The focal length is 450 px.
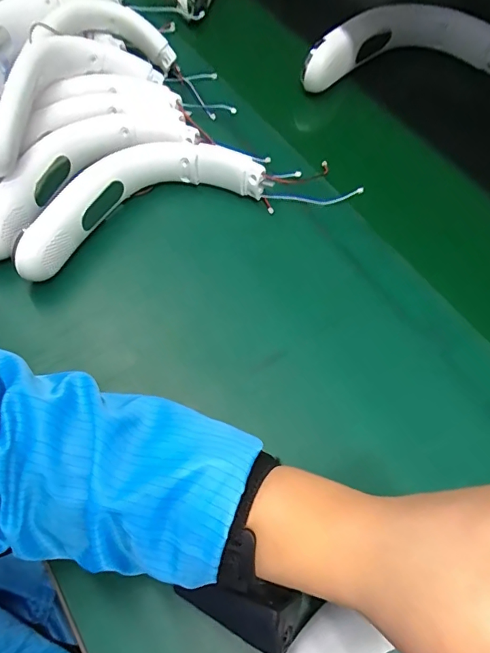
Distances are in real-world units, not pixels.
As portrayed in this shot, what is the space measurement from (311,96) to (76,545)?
56.0 centimetres

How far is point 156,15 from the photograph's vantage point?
23.92 inches

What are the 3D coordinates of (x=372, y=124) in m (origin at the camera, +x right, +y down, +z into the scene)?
(0.177, -0.282, 0.684)

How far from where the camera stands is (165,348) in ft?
1.29

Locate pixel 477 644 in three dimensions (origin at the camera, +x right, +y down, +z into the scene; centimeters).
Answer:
(7.5, 10.4, 14.3)

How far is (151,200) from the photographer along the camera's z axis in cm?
47.2

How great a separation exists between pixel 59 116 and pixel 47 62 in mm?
49

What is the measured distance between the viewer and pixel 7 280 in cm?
42.7

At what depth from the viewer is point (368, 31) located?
56.8 cm

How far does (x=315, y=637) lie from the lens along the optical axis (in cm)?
26.2

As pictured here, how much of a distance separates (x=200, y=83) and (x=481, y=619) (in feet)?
1.90

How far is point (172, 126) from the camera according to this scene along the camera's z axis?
18.47 inches

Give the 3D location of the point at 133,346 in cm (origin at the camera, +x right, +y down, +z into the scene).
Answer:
(-9.9, 1.8, 39.1)

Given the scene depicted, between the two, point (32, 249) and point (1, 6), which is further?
point (1, 6)

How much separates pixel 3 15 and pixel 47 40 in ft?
0.24

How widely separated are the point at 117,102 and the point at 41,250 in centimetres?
21.3

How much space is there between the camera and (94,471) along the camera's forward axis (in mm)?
215

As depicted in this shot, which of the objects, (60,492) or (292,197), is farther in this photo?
(292,197)

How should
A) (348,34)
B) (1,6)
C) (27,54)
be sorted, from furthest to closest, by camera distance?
1. (348,34)
2. (1,6)
3. (27,54)

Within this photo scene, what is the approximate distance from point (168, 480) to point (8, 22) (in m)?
0.52

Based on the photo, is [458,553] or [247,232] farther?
[247,232]

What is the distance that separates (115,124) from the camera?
48.1cm

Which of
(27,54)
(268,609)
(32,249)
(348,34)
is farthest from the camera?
(348,34)
